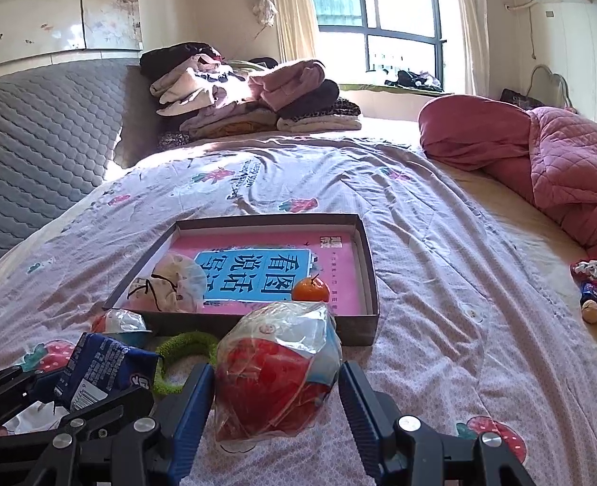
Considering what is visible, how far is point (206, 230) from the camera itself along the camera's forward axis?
1.543 feet

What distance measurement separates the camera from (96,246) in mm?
473

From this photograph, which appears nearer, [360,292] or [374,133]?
[360,292]

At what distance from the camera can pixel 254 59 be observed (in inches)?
94.19

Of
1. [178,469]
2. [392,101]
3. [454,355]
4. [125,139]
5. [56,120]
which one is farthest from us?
[392,101]

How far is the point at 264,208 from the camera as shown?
550mm

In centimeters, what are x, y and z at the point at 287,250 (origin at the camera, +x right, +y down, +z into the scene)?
(-1.6, 1.1, 41.0)

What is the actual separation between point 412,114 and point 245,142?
2.322 m

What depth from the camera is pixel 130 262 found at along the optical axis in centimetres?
41.3

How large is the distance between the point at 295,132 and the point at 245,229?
0.915 meters

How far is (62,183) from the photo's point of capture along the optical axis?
737 mm

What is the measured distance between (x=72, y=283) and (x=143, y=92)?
50.37 inches

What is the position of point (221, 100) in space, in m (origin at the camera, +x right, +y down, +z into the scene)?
(-0.350, -0.701, 1.262)

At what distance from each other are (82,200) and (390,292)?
0.915 m

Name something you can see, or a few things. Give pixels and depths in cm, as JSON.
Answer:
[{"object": "blue snack packet", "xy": [104, 369], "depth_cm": 12.0}, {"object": "grey box", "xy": [368, 264], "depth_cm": 33.5}]

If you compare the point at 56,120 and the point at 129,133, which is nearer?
the point at 56,120

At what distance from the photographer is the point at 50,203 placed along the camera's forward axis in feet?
2.227

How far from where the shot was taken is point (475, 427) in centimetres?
16.8
